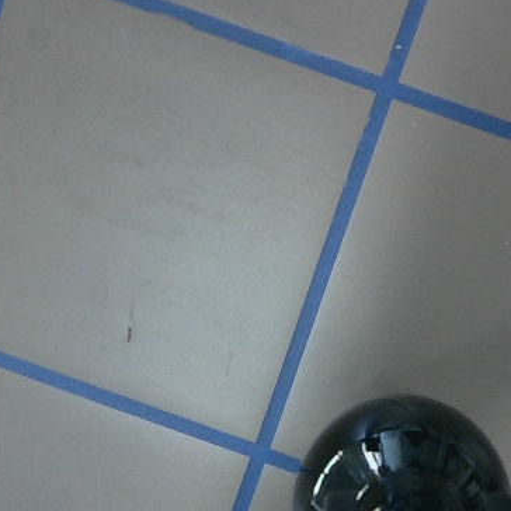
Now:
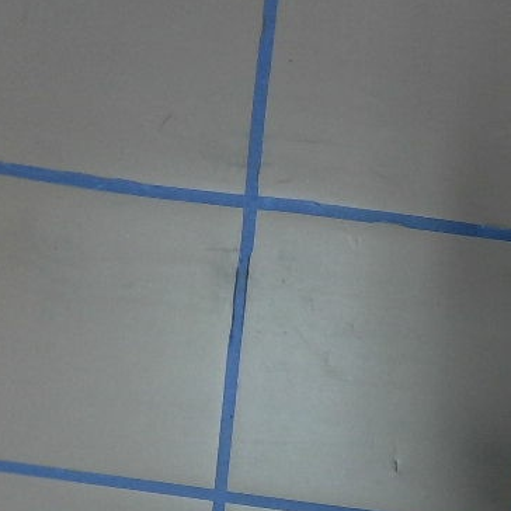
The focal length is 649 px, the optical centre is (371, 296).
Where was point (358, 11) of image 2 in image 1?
out of view
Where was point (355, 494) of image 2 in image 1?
[73, 359]
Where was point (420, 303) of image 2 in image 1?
[193, 130]
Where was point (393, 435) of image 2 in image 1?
[132, 294]
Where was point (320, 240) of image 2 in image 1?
[83, 23]
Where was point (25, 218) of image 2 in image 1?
out of view
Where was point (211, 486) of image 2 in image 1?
out of view
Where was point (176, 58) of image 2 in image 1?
out of view
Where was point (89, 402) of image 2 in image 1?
out of view
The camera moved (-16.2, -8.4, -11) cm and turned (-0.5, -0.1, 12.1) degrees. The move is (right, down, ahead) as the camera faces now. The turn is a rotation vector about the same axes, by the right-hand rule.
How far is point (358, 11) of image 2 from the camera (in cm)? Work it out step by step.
Same point in image 1: out of view, so can't triangulate
Estimated depth: about 47.2 cm
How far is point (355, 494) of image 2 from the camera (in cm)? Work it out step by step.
Same point in image 1: (73, 359)
Lens distortion: small
Corrected for the turn = (73, 359) rotated by (0.5, 0.1, -12.1) degrees = (94, 414)
Disparity in x = 94 - 355 = -261 px
Pixels from centre = 94 - 371 = -277 px
Depth = (focal length * move right - pixels from centre * move ahead) / disparity = (649 * (-16.2) - (-277) * (-11)) / (-261) = (-10513.8 - 3047) / (-261) = -13560.8 / (-261) = 52.0 cm
